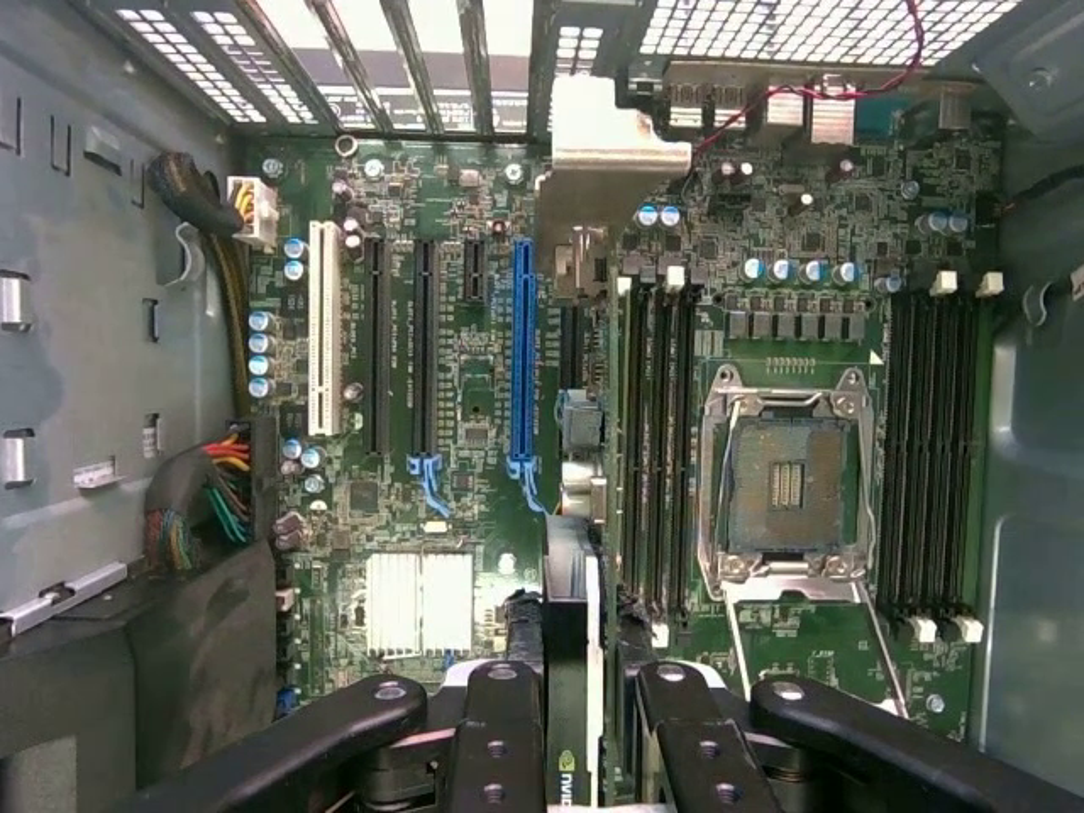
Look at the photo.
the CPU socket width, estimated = 0.076 metres
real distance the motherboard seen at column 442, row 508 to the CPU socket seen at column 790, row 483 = 0.150 metres
